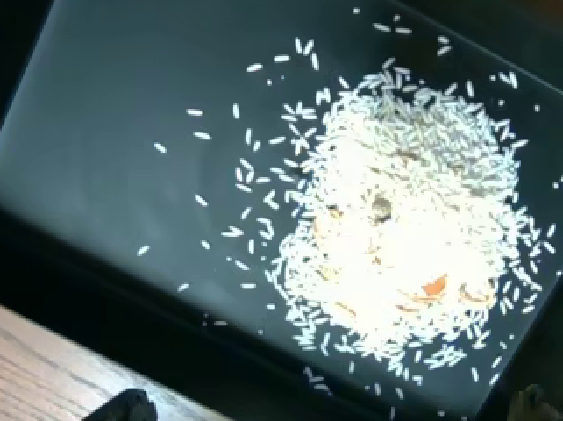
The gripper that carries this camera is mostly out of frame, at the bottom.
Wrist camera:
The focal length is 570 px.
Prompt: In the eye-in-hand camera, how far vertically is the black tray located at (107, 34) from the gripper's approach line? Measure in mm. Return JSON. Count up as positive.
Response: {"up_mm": 36}

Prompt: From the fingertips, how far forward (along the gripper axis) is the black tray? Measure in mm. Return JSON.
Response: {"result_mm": 177}

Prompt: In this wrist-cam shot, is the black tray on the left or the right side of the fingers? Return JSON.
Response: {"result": "left"}

